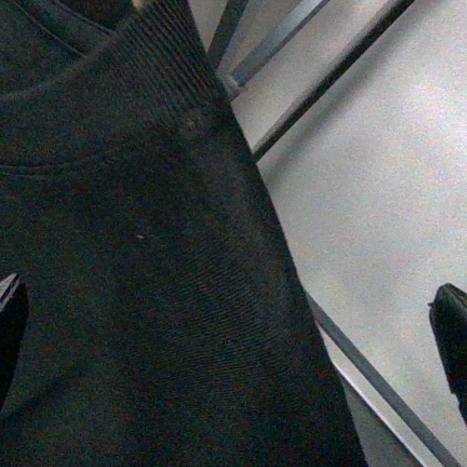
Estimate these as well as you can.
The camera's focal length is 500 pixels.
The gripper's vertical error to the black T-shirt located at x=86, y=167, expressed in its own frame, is 1.5 cm up.
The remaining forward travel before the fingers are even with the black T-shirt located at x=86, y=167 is 2.8 cm.
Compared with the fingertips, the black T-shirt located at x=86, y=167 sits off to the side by 3.2 cm to the left.
